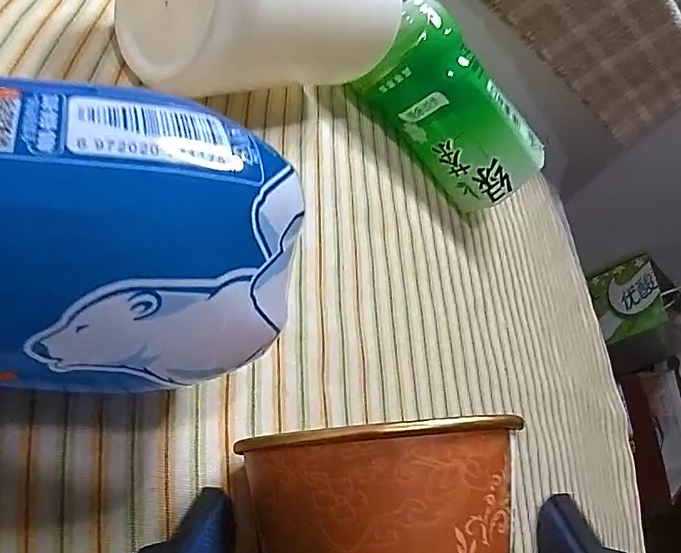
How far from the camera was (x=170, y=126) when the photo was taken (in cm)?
8.7

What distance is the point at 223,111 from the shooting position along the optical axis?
198mm

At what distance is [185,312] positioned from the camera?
0.087 m

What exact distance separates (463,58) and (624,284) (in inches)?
23.40

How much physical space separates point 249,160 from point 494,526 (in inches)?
3.53

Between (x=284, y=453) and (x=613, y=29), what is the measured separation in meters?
0.417

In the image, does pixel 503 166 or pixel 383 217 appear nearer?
pixel 383 217

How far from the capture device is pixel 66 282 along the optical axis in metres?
0.073

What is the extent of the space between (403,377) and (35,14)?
0.208 m

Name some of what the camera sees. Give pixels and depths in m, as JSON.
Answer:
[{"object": "white cup", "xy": [255, 2], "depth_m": 0.142}, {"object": "striped table", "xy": [422, 305], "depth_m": 0.230}, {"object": "green bottle", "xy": [454, 117], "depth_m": 0.250}]

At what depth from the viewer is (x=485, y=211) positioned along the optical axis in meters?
0.321

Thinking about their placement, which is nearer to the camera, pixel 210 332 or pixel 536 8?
pixel 210 332

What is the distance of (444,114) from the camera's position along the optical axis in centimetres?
25.0

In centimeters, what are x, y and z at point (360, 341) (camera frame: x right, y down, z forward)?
(0.8, 2.4, 19.3)

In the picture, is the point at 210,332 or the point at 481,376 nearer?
the point at 210,332

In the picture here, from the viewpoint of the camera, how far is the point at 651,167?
512 millimetres

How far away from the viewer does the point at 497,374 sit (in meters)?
0.249

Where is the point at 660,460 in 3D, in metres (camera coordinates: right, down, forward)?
(0.422, 0.229, 0.551)
